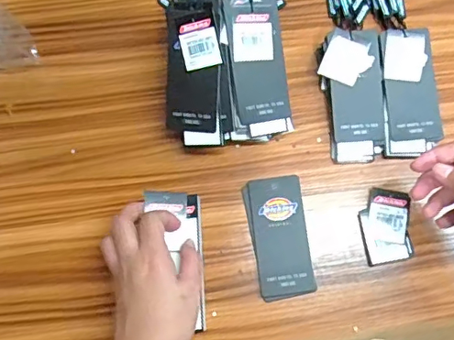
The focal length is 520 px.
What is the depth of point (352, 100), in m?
0.497
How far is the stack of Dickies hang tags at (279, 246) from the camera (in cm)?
48.2
